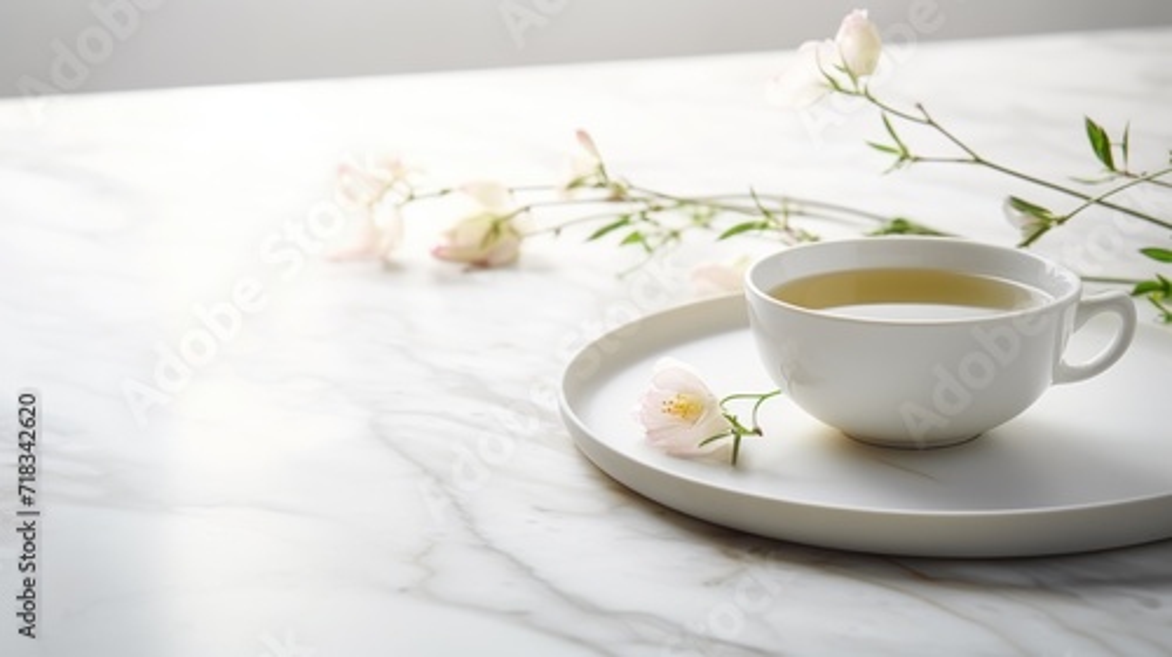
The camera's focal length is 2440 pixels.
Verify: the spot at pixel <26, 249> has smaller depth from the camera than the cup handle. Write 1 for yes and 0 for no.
0
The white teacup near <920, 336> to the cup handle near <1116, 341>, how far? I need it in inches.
~2.9 inches
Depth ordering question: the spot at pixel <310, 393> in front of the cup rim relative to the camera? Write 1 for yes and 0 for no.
0
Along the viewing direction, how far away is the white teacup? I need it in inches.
~28.4 inches
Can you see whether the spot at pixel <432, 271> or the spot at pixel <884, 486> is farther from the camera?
the spot at pixel <432, 271>
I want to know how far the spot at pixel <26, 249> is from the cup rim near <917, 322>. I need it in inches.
~18.4 inches
